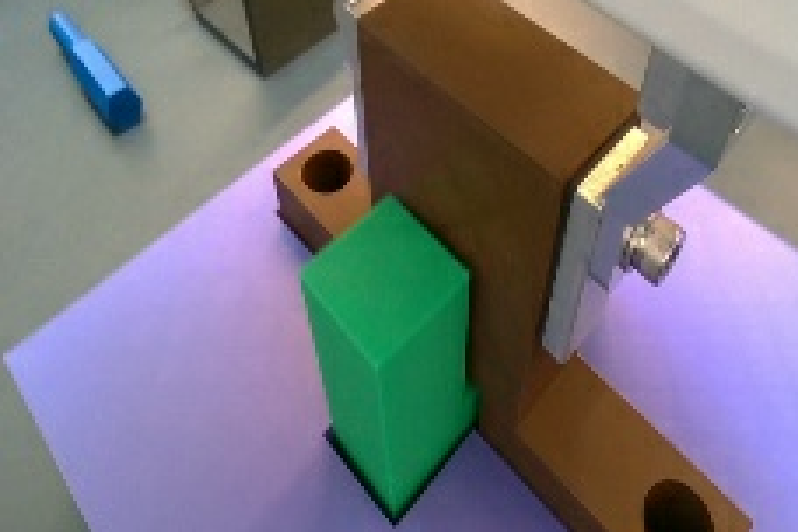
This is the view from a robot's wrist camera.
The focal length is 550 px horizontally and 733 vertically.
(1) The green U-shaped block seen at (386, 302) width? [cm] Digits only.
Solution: 3.8
